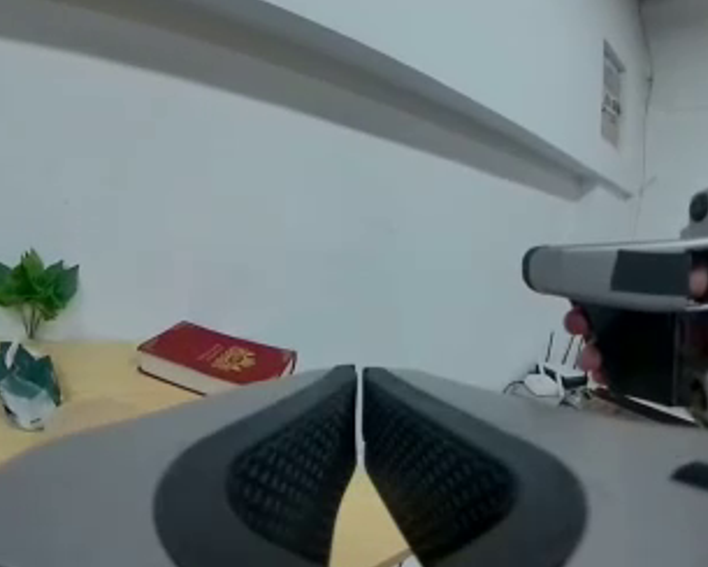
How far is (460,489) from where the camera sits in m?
0.080

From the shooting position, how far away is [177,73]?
24.18 inches

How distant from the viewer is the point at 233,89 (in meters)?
0.689

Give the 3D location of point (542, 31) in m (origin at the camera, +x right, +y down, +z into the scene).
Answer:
(0.748, -0.944, 1.026)

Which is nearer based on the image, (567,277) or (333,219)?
(567,277)

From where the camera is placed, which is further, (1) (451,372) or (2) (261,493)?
(1) (451,372)

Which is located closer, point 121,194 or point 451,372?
point 121,194

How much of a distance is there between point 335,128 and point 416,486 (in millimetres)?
893

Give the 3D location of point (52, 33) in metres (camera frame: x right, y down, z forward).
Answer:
(-0.614, -0.452, 0.450)

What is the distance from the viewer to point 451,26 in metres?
0.779

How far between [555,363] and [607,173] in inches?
45.01

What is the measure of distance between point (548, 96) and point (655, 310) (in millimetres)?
1391

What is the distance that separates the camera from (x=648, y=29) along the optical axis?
1741 mm

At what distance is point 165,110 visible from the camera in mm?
631

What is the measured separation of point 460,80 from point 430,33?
16.3 cm

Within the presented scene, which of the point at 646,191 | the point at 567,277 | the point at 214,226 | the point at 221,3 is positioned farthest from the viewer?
the point at 646,191

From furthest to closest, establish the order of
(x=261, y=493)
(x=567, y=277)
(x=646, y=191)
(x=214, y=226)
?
(x=646, y=191) > (x=214, y=226) > (x=567, y=277) > (x=261, y=493)

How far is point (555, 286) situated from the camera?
165mm

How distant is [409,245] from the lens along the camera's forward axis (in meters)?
1.123

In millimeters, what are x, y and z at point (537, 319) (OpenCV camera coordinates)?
(983, 226, 1806)

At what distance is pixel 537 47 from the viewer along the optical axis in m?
1.025

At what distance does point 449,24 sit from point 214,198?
78.4cm

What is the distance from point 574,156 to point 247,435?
5.680 feet
